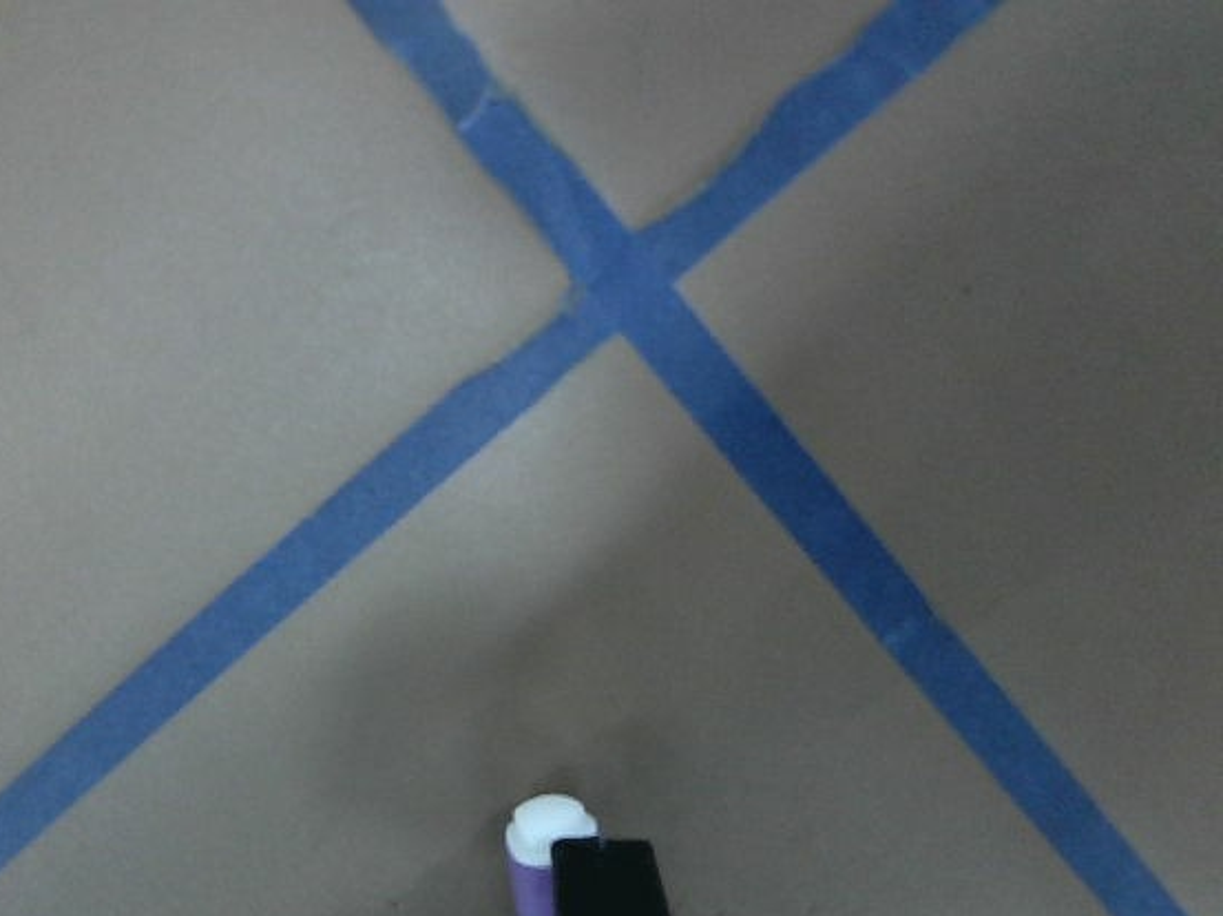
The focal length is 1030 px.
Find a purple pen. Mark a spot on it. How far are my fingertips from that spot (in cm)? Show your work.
Where the fingertips would meet: pixel (600, 903), depth ≈ 16.0 cm
Purple pen: pixel (551, 817), depth ≈ 17.1 cm
Ahead = object depth − fingertip depth = 17.1 − 16.0 = 1.1 cm
Right of the fingertips ≈ -0.7 cm
Down from the fingertips ≈ -1.0 cm
Distance = √(ahead² + right² + down²) = √(1.1² + (-0.7)² + (-1.0)²) = 1.6 cm
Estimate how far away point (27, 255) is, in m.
0.153
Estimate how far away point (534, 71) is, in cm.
14.3
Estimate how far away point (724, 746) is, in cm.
17.1
